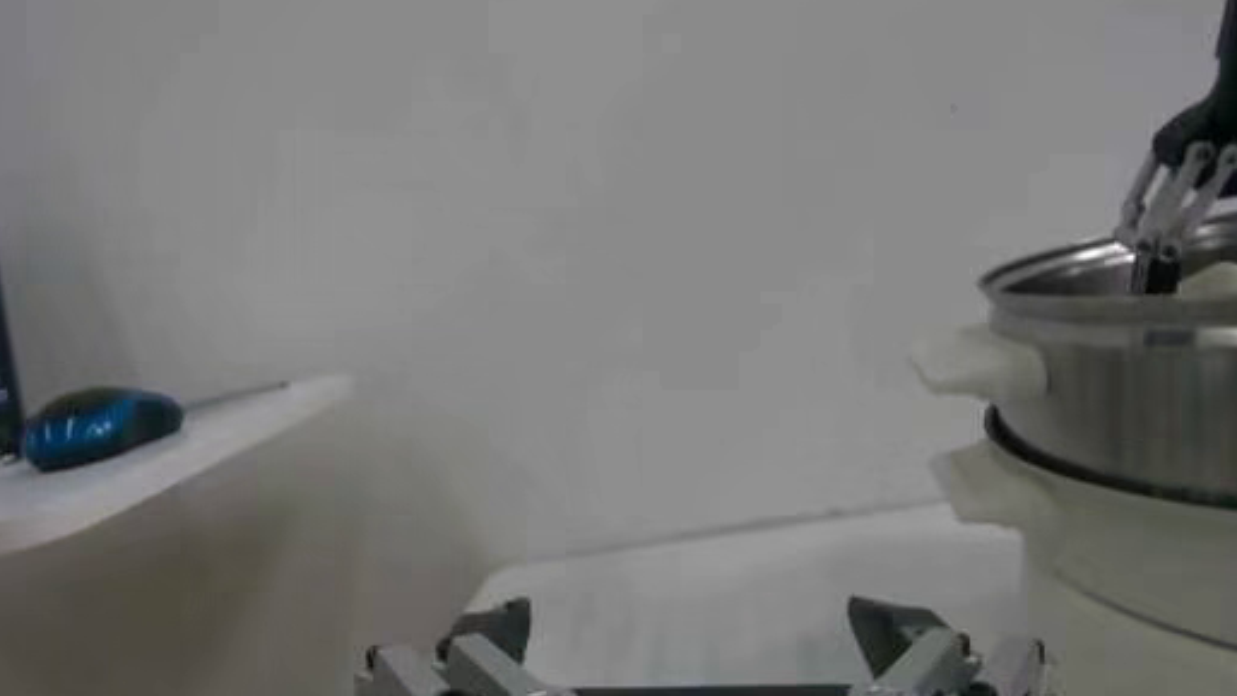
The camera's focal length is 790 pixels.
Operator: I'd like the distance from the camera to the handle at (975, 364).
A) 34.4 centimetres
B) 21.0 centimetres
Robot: A
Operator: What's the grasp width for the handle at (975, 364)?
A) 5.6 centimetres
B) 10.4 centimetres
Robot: A
